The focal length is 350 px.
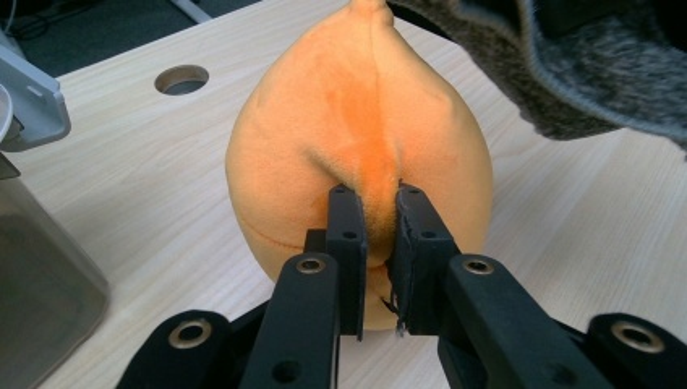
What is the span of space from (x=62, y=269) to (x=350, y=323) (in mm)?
149

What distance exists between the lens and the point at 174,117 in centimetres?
29.7

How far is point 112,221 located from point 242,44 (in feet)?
0.757

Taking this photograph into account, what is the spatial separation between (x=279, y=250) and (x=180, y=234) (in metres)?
0.140

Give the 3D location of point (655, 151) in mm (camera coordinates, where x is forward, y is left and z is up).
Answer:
(291, -263, 35)

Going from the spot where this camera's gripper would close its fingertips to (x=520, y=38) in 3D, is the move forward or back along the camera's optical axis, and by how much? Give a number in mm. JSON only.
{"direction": "forward", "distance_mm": 22}

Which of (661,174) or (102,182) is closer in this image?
(102,182)

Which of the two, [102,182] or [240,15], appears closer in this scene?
[102,182]

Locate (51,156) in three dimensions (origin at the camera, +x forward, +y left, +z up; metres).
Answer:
(0.266, 0.223, 0.028)

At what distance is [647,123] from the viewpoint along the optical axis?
0.132 meters

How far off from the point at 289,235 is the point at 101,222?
0.187 metres

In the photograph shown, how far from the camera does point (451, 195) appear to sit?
10.7cm

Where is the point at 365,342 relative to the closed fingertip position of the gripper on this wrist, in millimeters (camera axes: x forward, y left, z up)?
(76, -2, -74)

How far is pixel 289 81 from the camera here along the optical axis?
0.368 ft

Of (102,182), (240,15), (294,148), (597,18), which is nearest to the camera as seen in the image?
(294,148)

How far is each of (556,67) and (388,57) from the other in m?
0.084

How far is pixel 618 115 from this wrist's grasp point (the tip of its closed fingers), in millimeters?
108

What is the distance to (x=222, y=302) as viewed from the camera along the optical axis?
200mm

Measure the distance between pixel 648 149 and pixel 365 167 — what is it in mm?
319

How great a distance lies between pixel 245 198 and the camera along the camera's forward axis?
113 mm

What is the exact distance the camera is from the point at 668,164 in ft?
0.925

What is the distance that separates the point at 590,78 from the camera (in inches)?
5.47

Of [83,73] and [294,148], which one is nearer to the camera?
[294,148]

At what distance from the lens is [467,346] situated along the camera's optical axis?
0.069 m

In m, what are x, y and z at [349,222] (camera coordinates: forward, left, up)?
(0.082, -0.002, -0.007)

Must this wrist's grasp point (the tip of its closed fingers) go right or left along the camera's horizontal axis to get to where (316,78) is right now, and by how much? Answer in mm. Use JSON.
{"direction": "left", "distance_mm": 18}

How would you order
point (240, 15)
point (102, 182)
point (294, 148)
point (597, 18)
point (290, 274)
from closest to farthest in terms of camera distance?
1. point (290, 274)
2. point (294, 148)
3. point (597, 18)
4. point (102, 182)
5. point (240, 15)
